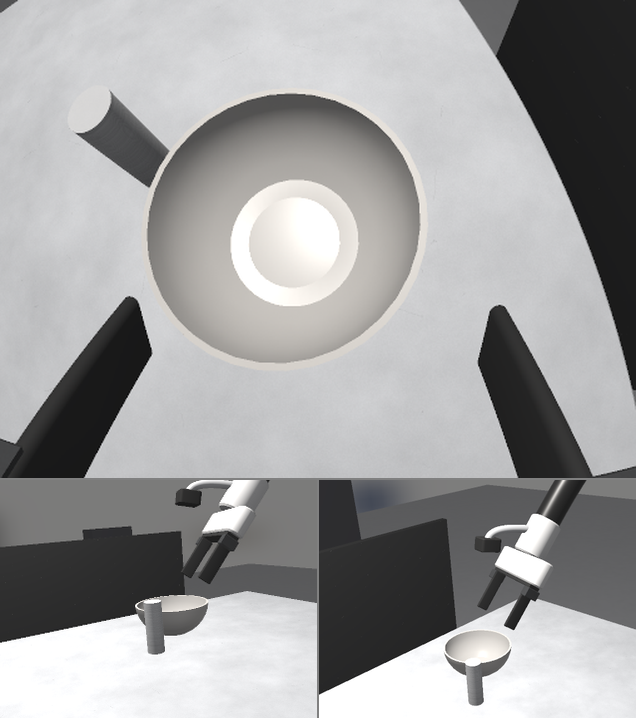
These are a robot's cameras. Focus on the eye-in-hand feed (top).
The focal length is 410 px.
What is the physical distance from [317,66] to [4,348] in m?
0.275

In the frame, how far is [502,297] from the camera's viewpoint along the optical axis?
0.624 feet

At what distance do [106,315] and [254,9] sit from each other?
0.217m

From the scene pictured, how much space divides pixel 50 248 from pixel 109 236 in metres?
0.049

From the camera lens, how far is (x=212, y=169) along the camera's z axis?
0.644 feet

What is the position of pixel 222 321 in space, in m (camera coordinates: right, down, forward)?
(-0.043, 0.037, 0.178)

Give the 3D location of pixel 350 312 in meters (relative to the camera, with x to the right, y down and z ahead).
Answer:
(0.015, 0.032, 0.178)

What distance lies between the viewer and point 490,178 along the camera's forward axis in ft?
0.673

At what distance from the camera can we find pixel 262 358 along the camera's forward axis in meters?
0.157

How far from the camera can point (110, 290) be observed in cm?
21.4

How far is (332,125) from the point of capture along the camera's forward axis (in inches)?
7.35

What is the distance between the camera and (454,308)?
192 mm

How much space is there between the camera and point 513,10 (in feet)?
3.291

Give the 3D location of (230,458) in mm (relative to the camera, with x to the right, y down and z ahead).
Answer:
(-46, 111, 186)

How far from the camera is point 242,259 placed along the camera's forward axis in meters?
0.205
